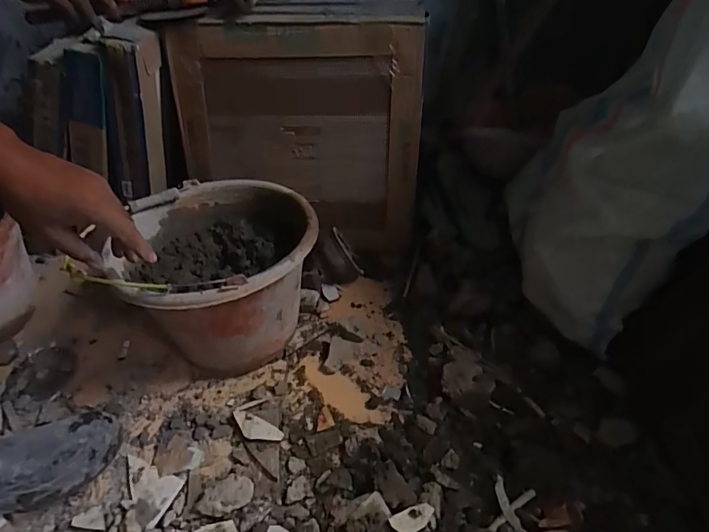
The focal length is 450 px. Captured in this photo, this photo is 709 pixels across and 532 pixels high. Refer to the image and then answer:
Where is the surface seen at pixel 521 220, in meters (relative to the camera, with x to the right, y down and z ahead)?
(0.292, -0.080, 0.794)

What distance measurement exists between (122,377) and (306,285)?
32.7 cm

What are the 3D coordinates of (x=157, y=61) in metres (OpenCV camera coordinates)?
(-0.323, -0.336, 0.743)

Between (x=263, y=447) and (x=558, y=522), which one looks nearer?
(x=558, y=522)

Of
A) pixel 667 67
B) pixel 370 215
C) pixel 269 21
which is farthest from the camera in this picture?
pixel 370 215

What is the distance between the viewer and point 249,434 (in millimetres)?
604

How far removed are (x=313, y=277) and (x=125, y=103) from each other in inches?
16.39

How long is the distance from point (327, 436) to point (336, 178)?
44.4cm

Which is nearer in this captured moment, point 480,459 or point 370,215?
point 480,459

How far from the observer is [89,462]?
54.1 cm

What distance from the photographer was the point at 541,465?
0.559 meters

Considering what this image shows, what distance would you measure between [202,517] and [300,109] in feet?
2.078

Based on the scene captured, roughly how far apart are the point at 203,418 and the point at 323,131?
19.71 inches

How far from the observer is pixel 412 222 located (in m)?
0.875

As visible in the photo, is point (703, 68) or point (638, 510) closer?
point (703, 68)

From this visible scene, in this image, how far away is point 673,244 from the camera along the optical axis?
23.52 inches

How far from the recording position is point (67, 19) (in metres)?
0.690

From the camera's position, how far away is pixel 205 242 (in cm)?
74.6

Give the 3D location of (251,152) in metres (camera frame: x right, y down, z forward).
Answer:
(-0.189, -0.207, 0.831)

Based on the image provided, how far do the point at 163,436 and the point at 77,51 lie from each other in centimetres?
57.2

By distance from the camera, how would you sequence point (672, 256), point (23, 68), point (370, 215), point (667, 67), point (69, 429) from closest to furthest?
1. point (667, 67)
2. point (69, 429)
3. point (672, 256)
4. point (370, 215)
5. point (23, 68)

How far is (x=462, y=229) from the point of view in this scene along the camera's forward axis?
0.913 meters

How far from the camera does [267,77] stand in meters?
0.763
